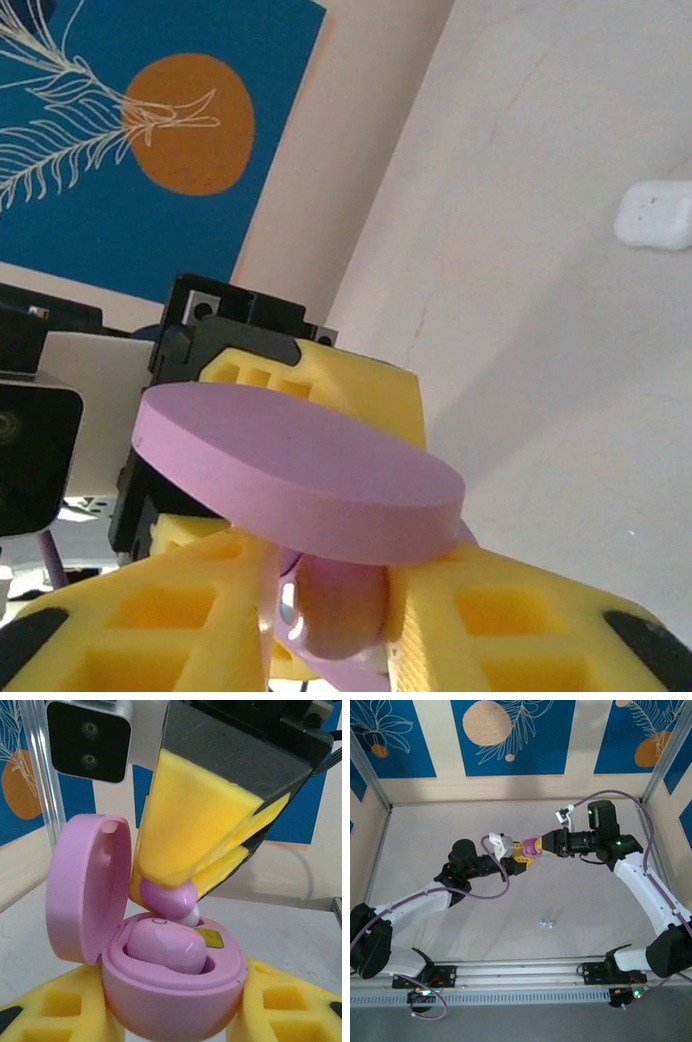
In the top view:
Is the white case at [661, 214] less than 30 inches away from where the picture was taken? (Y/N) Y
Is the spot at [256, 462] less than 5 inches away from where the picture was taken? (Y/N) Y
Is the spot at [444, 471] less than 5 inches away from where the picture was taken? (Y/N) Y
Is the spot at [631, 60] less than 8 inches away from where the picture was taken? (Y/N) N
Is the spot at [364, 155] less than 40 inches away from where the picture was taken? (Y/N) Y
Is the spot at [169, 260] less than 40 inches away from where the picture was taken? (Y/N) Y
